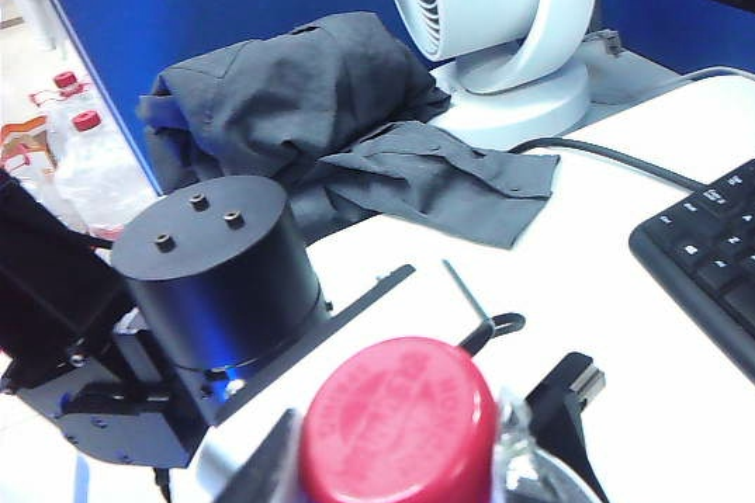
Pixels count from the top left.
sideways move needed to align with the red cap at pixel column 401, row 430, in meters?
0.001 m right.

